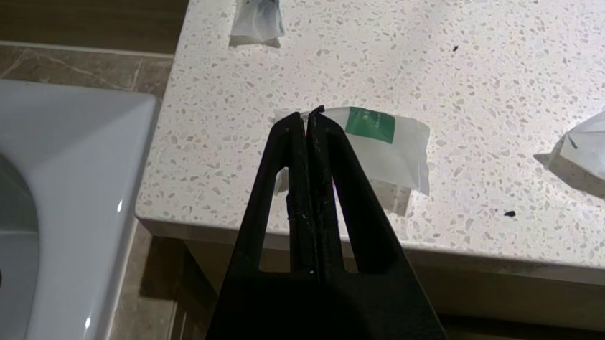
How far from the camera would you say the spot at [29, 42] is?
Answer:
Approx. 24.2 inches
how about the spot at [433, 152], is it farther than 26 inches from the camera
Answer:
Nope
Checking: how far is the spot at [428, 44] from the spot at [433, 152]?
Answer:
Approx. 3.3 inches
